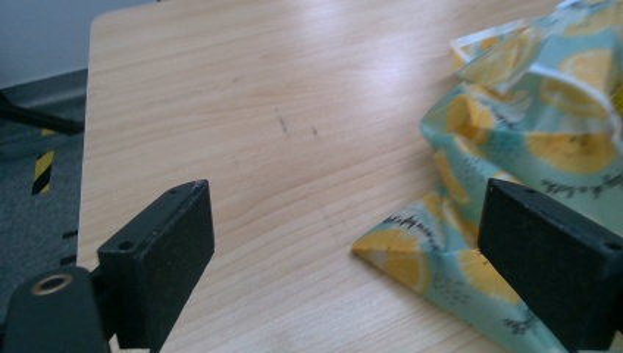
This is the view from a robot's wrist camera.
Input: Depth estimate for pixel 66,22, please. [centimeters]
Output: 106.7
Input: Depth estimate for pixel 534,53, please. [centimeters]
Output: 19.7
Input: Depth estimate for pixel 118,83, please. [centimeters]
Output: 29.5
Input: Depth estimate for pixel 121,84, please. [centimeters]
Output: 29.3
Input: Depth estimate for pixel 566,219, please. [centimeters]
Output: 7.1
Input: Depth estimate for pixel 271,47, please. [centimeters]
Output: 32.1
